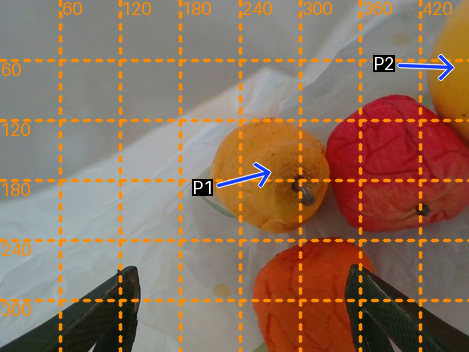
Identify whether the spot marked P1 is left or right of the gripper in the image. right
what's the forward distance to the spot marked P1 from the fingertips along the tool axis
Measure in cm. ~5.2 centimetres
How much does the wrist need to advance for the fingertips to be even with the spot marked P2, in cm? ~4.5 centimetres
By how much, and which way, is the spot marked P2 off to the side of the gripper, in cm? 7.8 centimetres right
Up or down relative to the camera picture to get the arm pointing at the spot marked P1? up
